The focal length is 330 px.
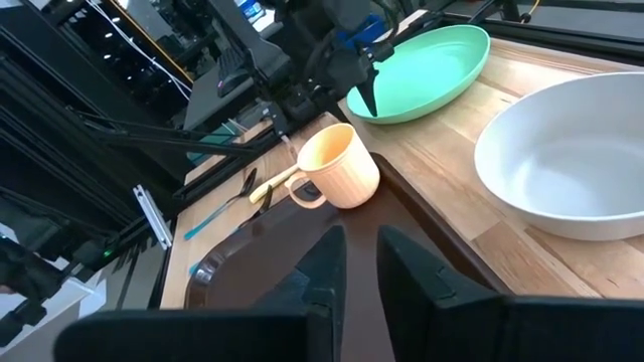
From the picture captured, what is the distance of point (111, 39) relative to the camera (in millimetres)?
3123

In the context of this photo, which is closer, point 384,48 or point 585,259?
point 585,259

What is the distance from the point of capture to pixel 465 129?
446mm

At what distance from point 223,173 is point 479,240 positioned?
1.892 feet

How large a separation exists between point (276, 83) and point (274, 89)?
17 mm

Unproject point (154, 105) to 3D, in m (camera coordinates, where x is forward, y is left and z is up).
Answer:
(3.443, 1.846, 0.817)

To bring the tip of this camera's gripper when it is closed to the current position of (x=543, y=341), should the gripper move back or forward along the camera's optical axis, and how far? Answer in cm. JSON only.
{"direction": "back", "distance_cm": 7.4}

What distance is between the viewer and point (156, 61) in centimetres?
329.3

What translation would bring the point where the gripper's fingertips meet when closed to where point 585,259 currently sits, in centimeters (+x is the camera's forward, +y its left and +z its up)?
(15.6, -19.9, -4.5)

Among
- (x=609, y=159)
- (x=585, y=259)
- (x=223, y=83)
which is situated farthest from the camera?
(x=223, y=83)

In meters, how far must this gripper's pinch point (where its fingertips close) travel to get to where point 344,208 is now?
0.340

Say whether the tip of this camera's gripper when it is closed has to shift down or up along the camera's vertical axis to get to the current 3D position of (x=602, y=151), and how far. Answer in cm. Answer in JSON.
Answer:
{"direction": "up", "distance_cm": 4.8}

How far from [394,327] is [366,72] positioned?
0.418 m

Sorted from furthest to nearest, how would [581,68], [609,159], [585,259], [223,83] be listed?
1. [223,83]
2. [581,68]
3. [609,159]
4. [585,259]

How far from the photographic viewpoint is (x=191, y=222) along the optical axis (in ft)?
2.246

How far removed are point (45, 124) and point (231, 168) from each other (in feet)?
1.093

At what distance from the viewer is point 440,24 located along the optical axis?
0.700 m

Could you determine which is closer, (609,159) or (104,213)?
(609,159)

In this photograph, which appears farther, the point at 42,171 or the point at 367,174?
the point at 42,171

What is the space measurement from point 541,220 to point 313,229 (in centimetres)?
28.4

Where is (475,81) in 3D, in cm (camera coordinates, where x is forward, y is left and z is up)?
(50.7, -22.9, 15.6)

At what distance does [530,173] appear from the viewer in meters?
0.340

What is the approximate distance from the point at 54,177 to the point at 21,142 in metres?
0.306

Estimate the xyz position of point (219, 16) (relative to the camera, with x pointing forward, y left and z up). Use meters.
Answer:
(0.582, 0.195, 0.297)

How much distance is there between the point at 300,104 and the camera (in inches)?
27.43

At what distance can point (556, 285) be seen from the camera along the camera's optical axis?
0.863 ft

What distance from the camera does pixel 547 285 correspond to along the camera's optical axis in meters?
0.266
